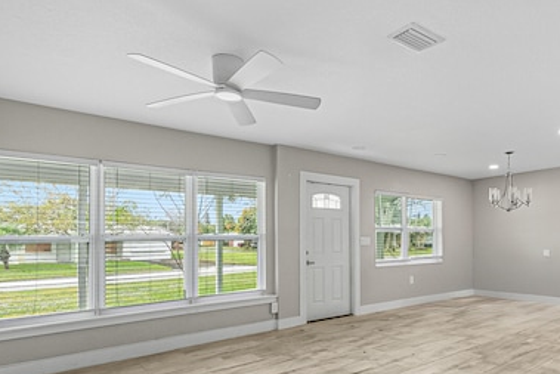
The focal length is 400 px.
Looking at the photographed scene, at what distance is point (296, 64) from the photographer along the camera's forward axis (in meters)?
3.00

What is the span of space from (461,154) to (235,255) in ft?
11.6

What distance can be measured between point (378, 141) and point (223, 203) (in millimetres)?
2131

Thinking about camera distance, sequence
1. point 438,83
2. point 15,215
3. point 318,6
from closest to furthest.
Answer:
1. point 318,6
2. point 438,83
3. point 15,215

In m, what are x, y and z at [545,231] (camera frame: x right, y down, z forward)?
(4.81, 0.79, 6.58)

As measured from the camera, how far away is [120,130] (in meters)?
4.58

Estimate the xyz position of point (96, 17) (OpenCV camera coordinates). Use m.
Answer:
(-1.00, -0.93, 2.57)

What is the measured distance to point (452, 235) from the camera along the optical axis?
7487 mm

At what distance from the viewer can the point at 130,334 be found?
14.1ft

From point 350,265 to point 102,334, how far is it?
3486mm

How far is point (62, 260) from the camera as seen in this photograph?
4.20m

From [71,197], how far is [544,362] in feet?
16.0

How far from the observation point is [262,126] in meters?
4.71

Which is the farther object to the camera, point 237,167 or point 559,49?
point 237,167

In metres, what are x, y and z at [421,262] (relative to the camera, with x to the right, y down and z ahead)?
(2.62, 1.39, 6.95)

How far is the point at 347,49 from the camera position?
2.74m

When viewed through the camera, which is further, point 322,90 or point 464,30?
point 322,90

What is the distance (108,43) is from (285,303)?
3.66 meters

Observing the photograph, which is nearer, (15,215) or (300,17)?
(300,17)

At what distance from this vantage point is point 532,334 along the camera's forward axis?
14.3ft

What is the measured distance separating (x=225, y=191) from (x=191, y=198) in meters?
0.47

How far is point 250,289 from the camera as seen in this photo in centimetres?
526

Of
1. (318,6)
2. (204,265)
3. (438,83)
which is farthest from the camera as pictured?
(204,265)
